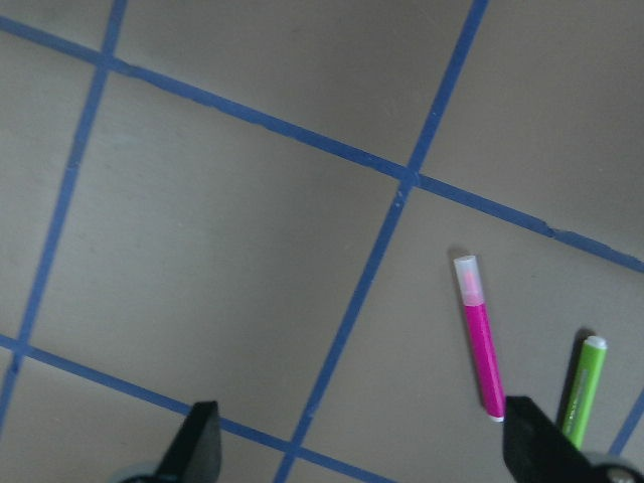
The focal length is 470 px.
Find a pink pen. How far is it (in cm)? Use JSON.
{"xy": [466, 266], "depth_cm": 34.8}
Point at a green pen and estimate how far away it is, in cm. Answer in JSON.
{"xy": [594, 347], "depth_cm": 34.6}
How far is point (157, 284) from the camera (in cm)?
36.8
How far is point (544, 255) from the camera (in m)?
0.35
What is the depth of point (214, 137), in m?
0.35
